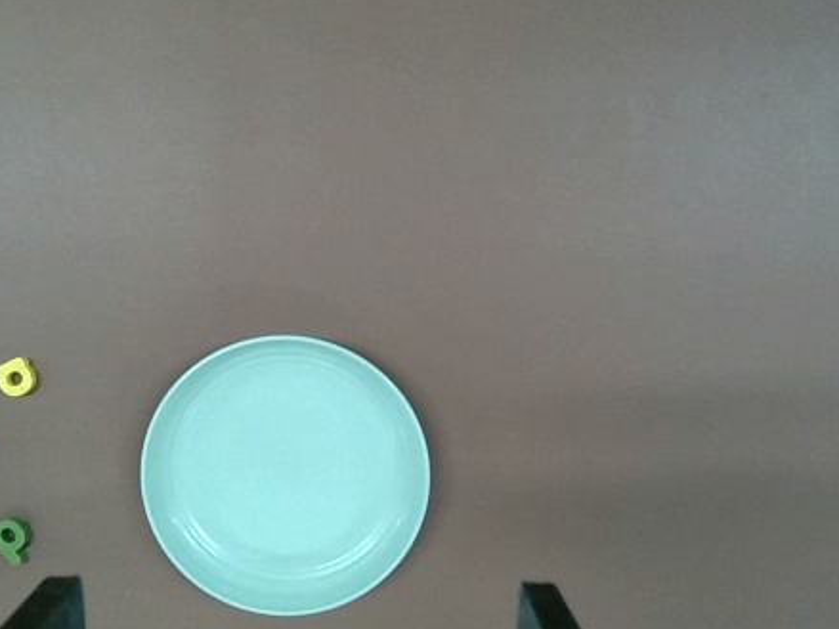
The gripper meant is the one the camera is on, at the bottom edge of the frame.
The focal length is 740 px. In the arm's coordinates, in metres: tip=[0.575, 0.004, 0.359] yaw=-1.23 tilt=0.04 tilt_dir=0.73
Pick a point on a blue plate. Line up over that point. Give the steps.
Blue plate: at (285, 452)
Where the gripper would land: (343, 375)
Offset right in the image ~ -0.042 m
Offset up in the image ~ -0.056 m
Image right, in the arm's axes = (cos(yaw), sin(yaw)) = (cos(-1.23), sin(-1.23)) = (0.334, -0.942)
Image up, in the arm's axes = (-sin(yaw), cos(yaw)) = (0.942, 0.334)
Move = offset right * image right + offset up * image up = -0.042 * (0.334, -0.942) + (-0.056) * (0.942, 0.334) = (-0.067, 0.021) m
Goal = tip + move = (0.575, 0.004) + (-0.067, 0.021) = (0.508, 0.025) m
Distance to move = sqrt((-0.067)**2 + 0.021**2) = 0.070 m
Already lined up (within 0.02 m)? 0.070 >= 0.02, so no
